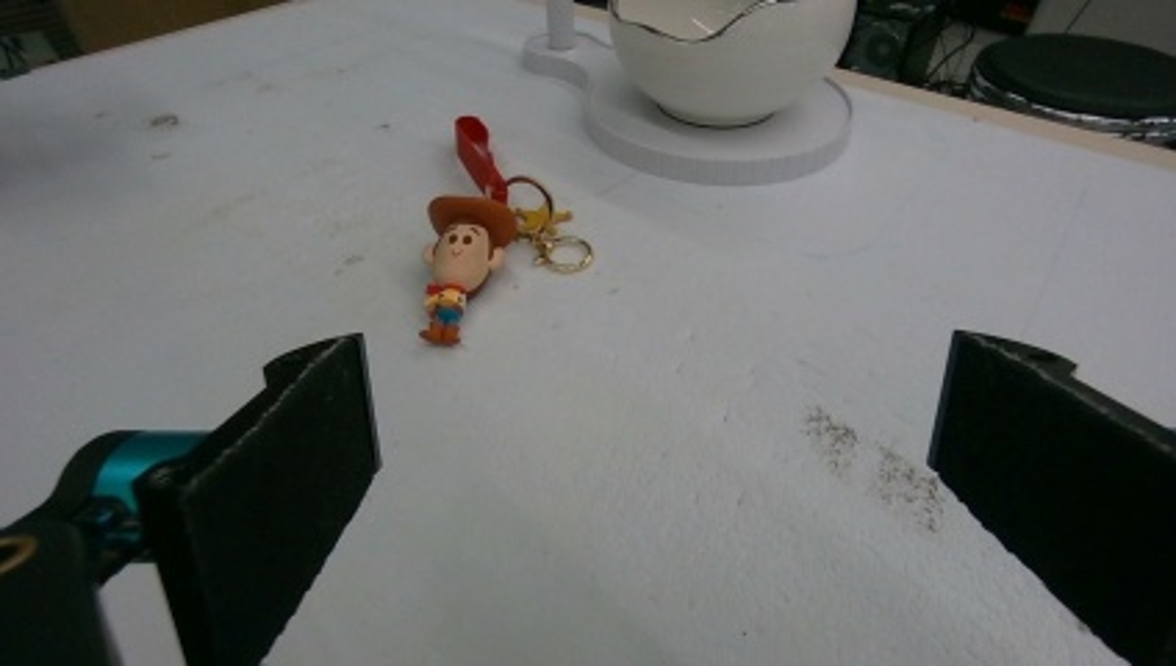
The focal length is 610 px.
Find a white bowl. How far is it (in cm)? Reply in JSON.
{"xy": [725, 59], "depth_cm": 29.8}
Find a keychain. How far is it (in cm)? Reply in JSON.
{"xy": [478, 226], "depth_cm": 26.7}
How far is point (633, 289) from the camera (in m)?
0.264
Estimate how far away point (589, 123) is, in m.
0.372
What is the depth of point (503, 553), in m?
0.179
